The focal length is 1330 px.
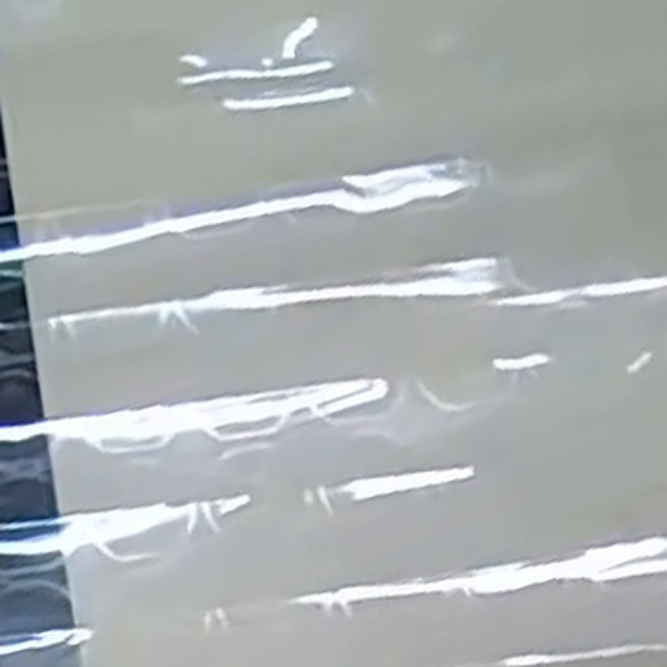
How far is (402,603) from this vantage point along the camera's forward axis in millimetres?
320

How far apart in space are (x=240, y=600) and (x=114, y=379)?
0.216 ft

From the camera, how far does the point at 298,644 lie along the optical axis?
31.2 cm

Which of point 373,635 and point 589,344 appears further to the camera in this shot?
point 589,344

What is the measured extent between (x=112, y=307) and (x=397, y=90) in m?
0.100

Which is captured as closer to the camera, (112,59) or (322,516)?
(322,516)

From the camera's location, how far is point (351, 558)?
325mm

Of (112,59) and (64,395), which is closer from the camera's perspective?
(64,395)

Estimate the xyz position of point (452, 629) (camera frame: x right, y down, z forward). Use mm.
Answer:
(28, 70, 317)

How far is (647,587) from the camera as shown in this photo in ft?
1.065

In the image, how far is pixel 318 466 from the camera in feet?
1.095

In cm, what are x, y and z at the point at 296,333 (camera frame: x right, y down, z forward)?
(-1.0, 0.0, 34.8)

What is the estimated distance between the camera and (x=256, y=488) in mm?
328

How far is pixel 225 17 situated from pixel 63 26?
4.6 cm

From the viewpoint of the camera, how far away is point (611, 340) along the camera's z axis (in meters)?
0.356

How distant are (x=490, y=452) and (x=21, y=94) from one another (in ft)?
0.525

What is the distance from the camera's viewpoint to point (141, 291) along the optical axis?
345 millimetres

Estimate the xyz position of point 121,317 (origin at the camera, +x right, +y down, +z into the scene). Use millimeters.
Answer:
(-55, -4, 343)

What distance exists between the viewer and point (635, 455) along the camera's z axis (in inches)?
13.45

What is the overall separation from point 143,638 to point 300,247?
110mm
